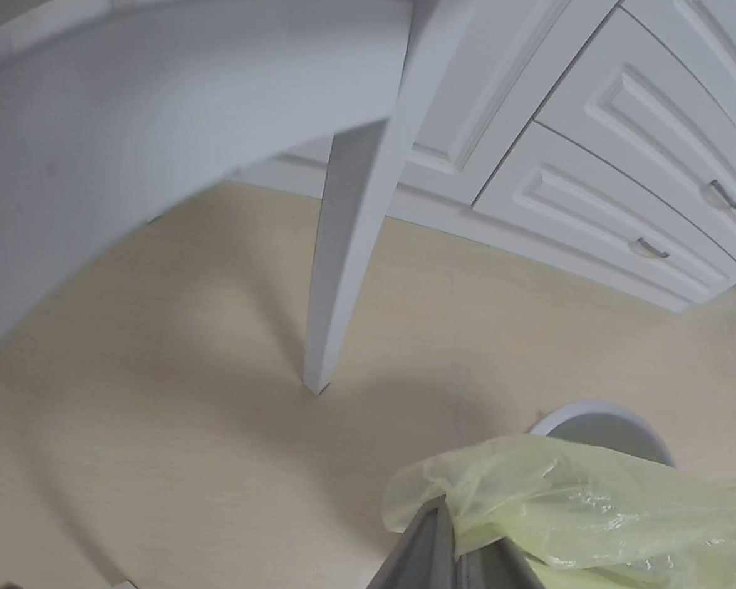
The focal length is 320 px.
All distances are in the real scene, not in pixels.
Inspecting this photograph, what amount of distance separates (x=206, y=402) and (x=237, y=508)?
124 millimetres

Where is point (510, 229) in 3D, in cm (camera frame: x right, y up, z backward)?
(25.8, 12.7, -56.2)

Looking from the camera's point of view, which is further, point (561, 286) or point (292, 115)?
point (561, 286)

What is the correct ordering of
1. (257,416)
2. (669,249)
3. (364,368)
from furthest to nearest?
(669,249) > (364,368) > (257,416)

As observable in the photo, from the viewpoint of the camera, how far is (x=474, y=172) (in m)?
0.47

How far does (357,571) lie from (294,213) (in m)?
0.51

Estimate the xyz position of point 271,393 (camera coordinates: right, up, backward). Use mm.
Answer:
(-120, -116, -387)

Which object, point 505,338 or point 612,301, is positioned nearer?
point 505,338

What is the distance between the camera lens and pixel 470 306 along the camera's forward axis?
525 mm

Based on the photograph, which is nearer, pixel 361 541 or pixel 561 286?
pixel 361 541

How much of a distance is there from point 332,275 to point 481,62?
13.12 inches

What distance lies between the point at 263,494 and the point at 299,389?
13.0cm

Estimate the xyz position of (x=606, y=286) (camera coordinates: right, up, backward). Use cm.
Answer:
(57.6, 3.4, -65.7)

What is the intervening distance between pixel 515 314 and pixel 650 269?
1.287 feet

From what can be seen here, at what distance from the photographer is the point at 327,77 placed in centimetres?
7.9

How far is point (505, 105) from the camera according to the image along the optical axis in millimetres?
372

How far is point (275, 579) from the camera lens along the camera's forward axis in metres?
0.27

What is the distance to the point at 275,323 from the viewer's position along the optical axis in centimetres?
43.9

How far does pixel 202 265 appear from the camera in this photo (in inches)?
18.15

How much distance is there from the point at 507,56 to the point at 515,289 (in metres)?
0.40

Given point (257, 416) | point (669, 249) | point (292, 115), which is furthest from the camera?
point (669, 249)

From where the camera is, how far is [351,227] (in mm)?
162

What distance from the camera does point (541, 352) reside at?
1.655ft
